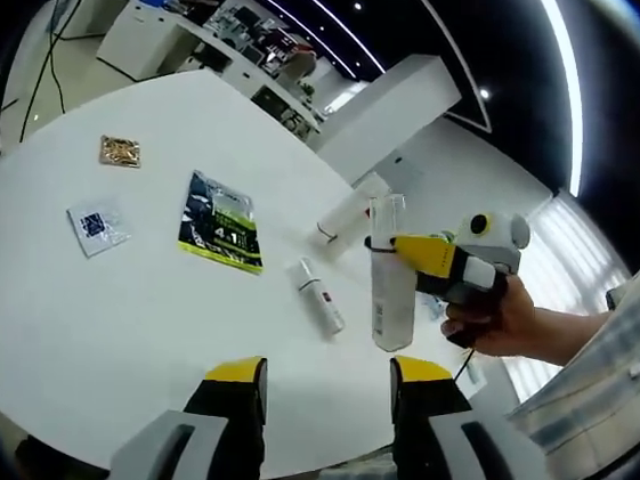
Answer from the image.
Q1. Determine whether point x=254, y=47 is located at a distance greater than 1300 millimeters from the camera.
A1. yes

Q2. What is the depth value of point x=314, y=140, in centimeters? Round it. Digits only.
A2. 297

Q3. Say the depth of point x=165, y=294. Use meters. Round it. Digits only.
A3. 0.18

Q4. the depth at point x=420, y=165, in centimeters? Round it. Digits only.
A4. 322

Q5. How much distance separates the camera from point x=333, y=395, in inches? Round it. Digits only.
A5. 10

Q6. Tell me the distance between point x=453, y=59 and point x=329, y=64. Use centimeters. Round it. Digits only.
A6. 424

